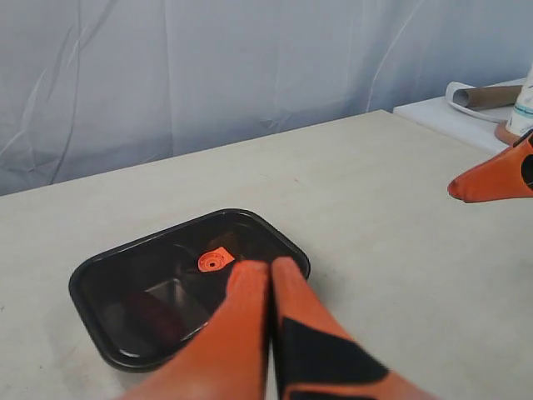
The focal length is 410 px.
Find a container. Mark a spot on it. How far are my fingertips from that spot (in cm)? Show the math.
Where the fingertips would meet: at (271, 291), depth ≈ 12.0 cm
Container: at (145, 295), depth ≈ 44.5 cm
Ahead = object depth - fingertip depth = 44.5 - 12.0 = 32.5 cm
Right of the fingertips ≈ -13.1 cm
Down from the fingertips ≈ 9.1 cm
Distance = sqrt(ahead^2 + right^2 + down^2) = sqrt(32.5^2 + (-13.1)^2 + 9.1^2) = 36.2 cm
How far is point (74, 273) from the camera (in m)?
0.411
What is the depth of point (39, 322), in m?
0.436
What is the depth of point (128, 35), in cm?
67.0
